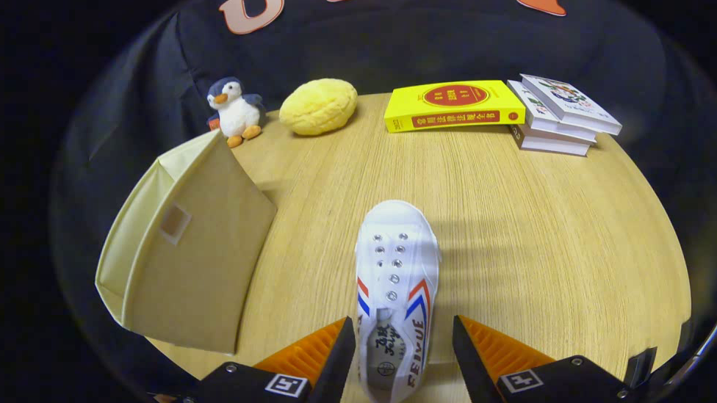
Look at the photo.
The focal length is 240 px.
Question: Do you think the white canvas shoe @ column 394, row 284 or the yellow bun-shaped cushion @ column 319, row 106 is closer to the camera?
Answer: The white canvas shoe

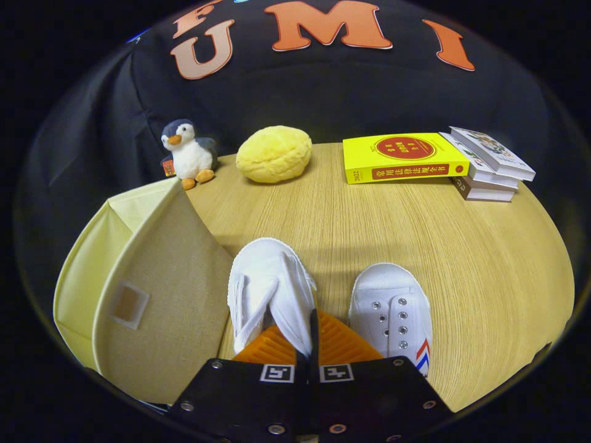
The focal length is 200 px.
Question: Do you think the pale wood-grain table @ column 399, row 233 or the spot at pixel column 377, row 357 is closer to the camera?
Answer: The spot at pixel column 377, row 357

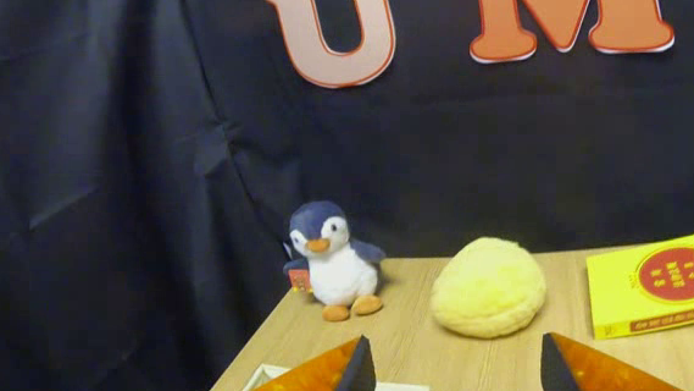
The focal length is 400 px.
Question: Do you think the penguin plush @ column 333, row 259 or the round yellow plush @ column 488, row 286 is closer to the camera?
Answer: The round yellow plush

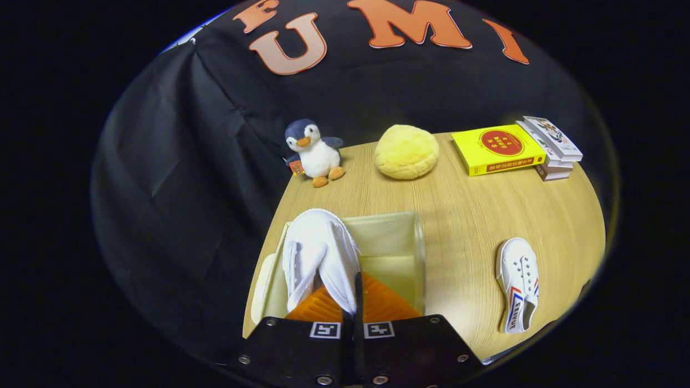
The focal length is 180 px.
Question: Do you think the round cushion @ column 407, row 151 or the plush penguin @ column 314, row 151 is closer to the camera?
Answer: The round cushion

